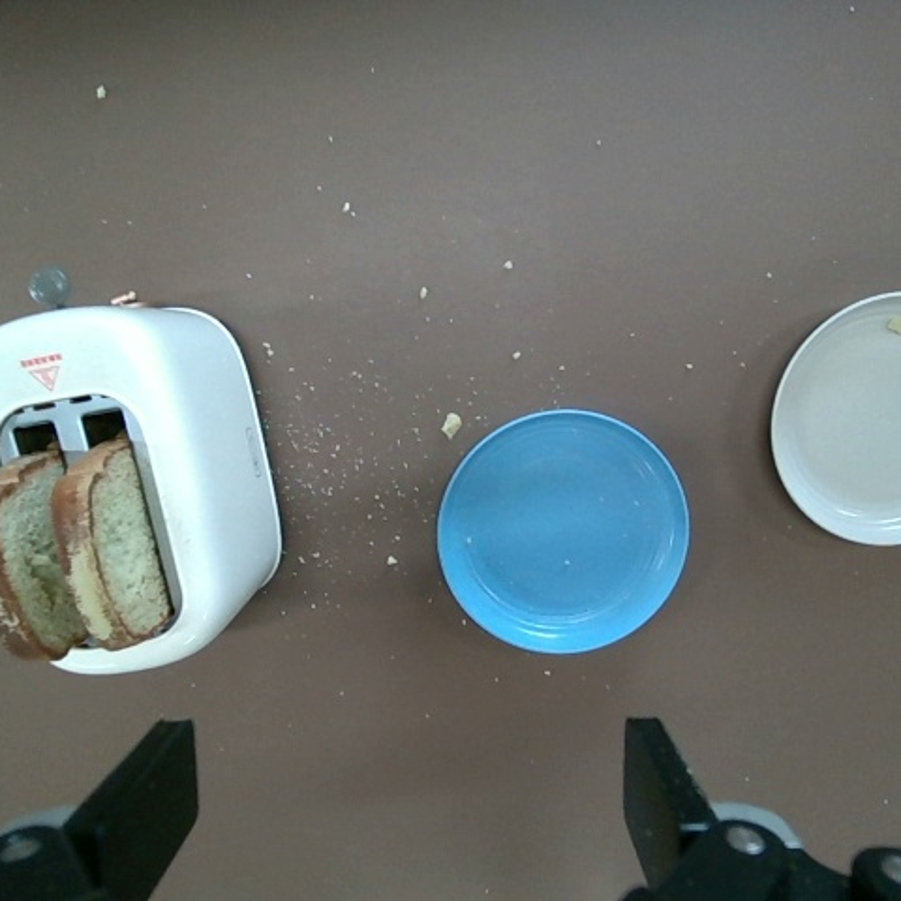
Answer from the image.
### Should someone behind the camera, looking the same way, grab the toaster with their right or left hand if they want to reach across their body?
right

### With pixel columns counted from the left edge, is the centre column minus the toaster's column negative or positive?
positive

